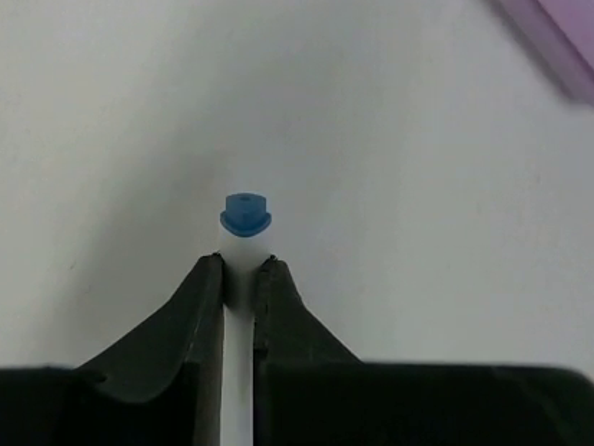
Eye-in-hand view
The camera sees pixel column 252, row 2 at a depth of 5.6 inches.
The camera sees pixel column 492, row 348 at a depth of 7.4 inches.
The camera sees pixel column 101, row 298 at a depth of 7.2 inches.
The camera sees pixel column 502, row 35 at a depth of 5.8 inches.
